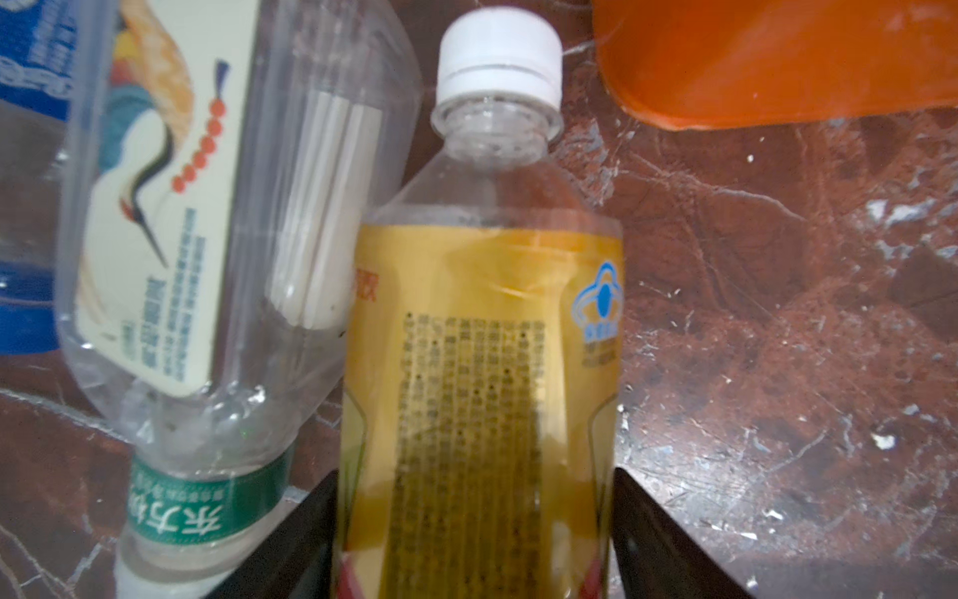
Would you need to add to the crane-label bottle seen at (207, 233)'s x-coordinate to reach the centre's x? Yes.
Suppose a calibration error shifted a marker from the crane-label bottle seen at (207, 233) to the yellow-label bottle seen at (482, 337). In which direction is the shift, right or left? Right.
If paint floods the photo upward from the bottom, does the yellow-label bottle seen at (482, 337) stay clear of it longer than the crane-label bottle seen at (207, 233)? No.
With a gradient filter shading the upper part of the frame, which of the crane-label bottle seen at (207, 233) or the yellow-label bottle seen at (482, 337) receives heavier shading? The crane-label bottle.
